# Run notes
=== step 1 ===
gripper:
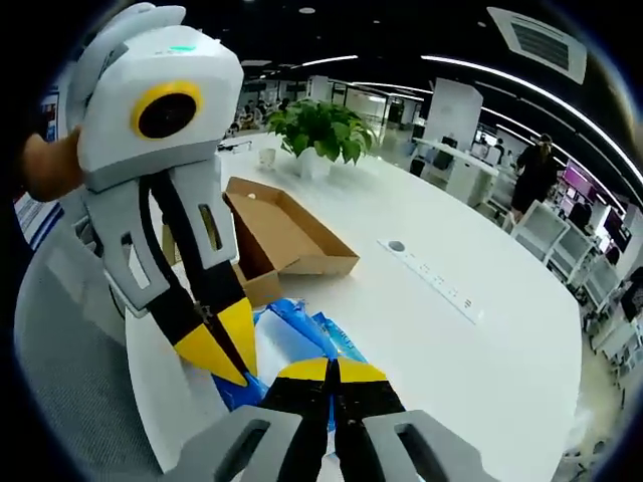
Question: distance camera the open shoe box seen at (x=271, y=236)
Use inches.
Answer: Approx. 13.7 inches.

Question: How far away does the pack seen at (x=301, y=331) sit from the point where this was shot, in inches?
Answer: Approx. 5.4 inches.

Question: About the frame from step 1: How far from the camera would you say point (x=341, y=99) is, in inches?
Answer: Approx. 205.6 inches.

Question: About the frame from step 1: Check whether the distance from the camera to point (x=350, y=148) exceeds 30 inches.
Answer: No.

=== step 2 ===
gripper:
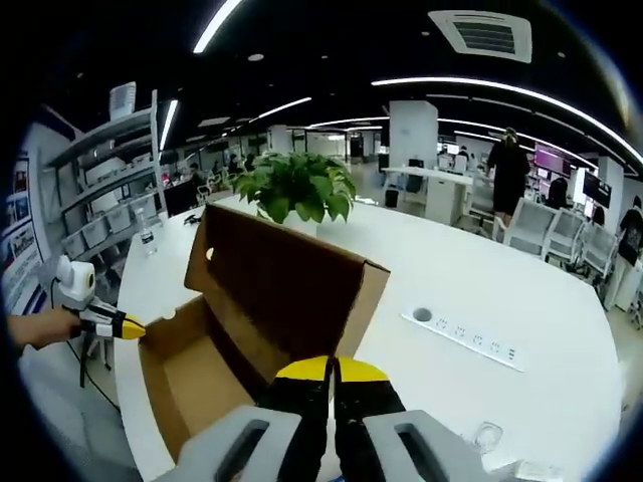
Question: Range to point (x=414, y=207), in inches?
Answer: Approx. 153.6 inches.

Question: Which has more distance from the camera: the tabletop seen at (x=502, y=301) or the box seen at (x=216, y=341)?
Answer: The tabletop.

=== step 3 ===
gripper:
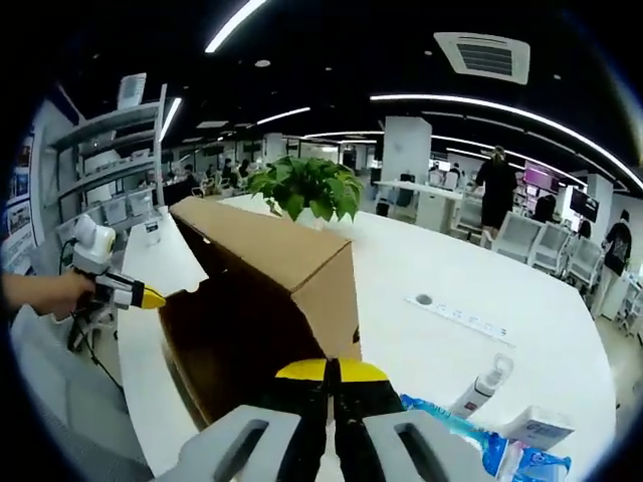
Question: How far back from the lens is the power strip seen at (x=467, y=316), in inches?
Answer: Approx. 15.3 inches.

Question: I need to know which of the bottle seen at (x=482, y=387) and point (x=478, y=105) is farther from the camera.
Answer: Point (x=478, y=105).

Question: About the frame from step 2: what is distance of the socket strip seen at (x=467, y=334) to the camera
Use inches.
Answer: Approx. 12.9 inches.

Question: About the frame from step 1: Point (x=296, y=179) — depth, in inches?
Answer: Approx. 28.6 inches.

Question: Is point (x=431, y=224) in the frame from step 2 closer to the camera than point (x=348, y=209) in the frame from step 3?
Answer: No.

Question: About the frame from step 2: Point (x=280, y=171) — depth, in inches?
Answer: Approx. 19.6 inches.

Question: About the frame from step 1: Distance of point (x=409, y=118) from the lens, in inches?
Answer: Approx. 190.4 inches.

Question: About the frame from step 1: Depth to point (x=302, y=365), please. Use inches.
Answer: Approx. 3.6 inches.

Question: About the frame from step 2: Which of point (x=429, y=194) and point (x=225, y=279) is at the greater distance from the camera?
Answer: Point (x=429, y=194).

